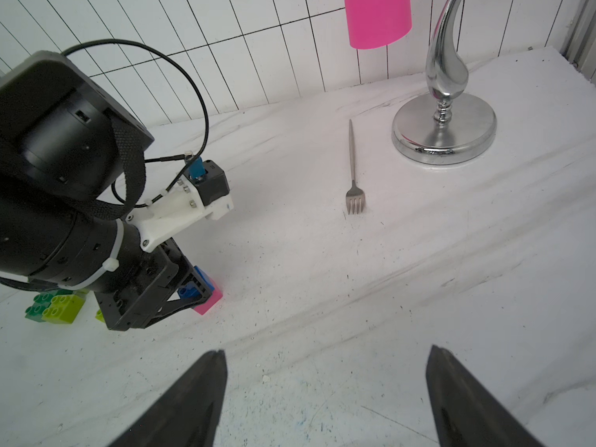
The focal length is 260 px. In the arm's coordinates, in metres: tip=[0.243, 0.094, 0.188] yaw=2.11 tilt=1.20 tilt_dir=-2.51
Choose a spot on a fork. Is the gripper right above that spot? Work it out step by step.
Fork: pixel (354, 197)
Going straight down, the gripper lands at: (371, 423)
Offset right in the picture ≈ 0.003 m
Offset up in the picture ≈ 0.238 m
Picture right, in the arm's axes = (cos(yaw), sin(yaw)) = (cos(2.11), sin(2.11)) = (-0.513, 0.858)
Picture up, in the arm's axes = (-sin(yaw), cos(yaw)) = (-0.858, -0.513)
Move = offset right * picture right + offset up * picture up = 0.003 * (-0.513, 0.858) + 0.238 * (-0.858, -0.513) = (-0.206, -0.120) m
Target = tip + move = (0.243, 0.094) + (-0.206, -0.120) = (0.037, -0.026) m
Distance to move = sqrt((-0.206)^2 + (-0.120)^2) = 0.238 m
Lined up (within 0.02 m)? 0.238 >= 0.02, so no
